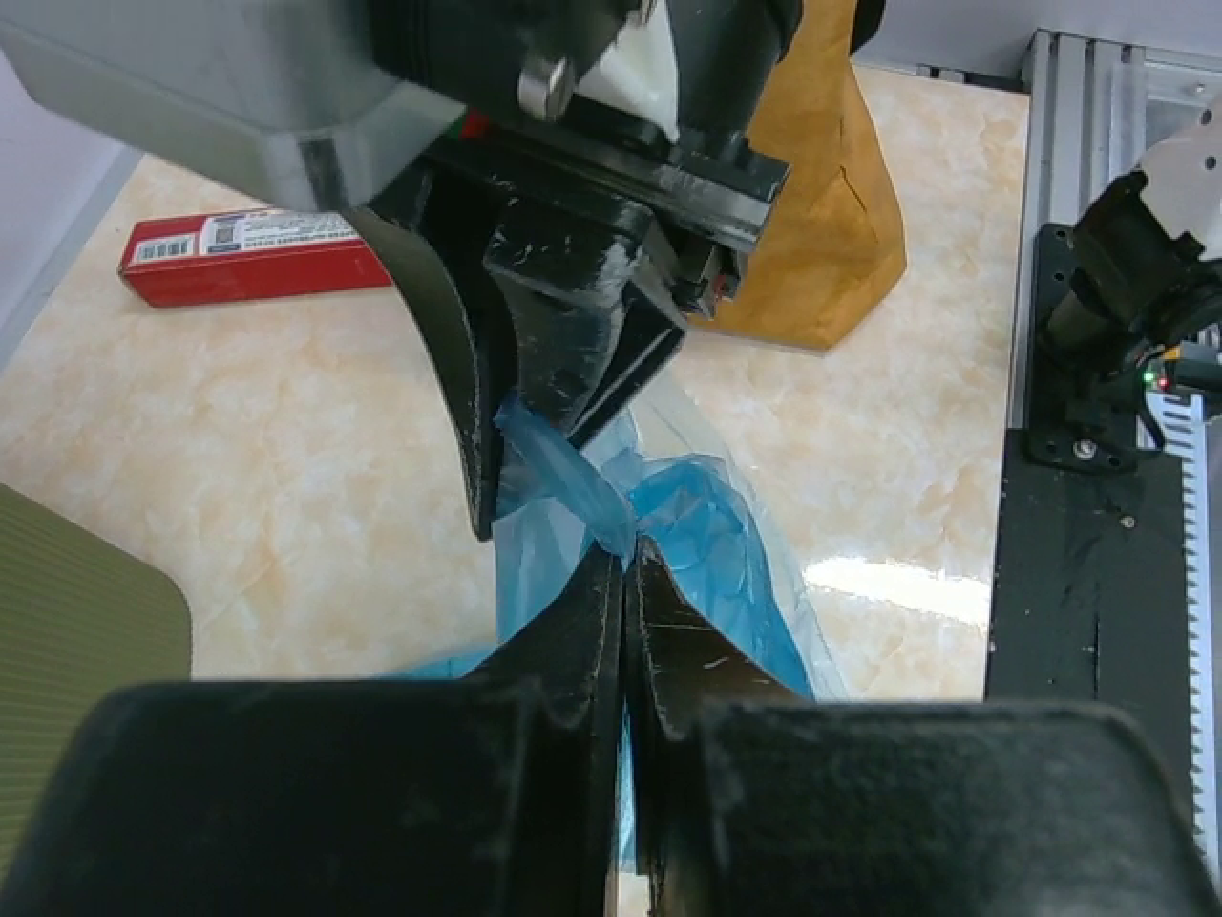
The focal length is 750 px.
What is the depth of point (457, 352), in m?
0.161
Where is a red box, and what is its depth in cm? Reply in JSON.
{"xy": [258, 255], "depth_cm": 51.7}
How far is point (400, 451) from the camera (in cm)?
50.8
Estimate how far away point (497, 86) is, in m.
0.074
